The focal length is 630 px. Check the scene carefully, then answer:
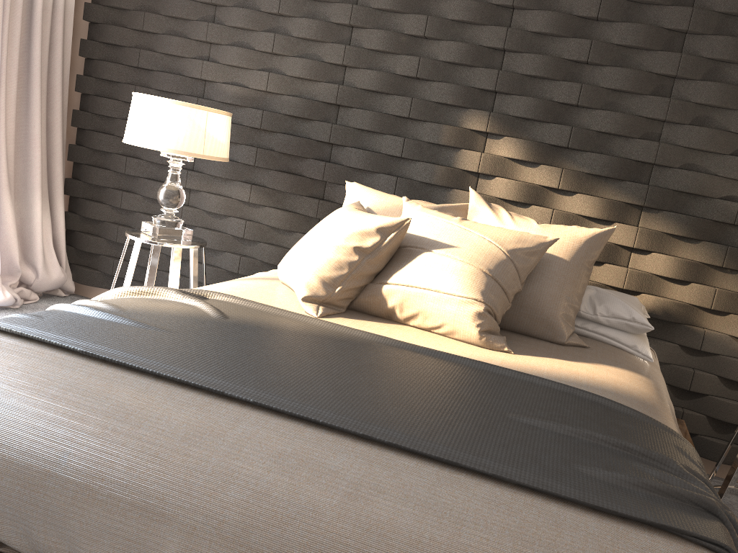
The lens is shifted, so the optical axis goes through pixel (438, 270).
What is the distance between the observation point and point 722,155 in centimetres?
286

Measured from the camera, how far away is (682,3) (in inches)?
112

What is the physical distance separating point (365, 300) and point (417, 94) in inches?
54.9

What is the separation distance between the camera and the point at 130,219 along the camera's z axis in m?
3.66

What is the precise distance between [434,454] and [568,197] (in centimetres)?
203

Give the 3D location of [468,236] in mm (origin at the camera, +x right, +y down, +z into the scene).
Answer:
(107, -119, 2246)

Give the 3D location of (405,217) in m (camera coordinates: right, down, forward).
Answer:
(-0.11, -0.18, 2.16)

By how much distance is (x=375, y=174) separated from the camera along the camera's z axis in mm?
3267

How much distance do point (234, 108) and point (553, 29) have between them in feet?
5.67

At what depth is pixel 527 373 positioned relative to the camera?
1.93 meters

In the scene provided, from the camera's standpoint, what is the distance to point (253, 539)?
3.61 ft

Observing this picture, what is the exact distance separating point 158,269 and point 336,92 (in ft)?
4.81

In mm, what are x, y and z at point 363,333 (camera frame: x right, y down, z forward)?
(-225, 191, 1900)

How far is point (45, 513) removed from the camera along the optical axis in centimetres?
118

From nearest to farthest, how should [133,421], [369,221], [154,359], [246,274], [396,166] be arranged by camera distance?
1. [133,421]
2. [154,359]
3. [369,221]
4. [396,166]
5. [246,274]

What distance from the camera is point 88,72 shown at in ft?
11.9

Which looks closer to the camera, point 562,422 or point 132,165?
point 562,422

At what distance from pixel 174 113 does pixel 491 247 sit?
1.55 m

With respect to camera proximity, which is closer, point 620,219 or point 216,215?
point 620,219

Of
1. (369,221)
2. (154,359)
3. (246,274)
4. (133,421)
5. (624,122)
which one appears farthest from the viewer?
(246,274)

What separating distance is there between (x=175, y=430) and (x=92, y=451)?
0.15m

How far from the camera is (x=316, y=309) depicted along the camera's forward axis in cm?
210

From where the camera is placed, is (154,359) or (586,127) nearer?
(154,359)
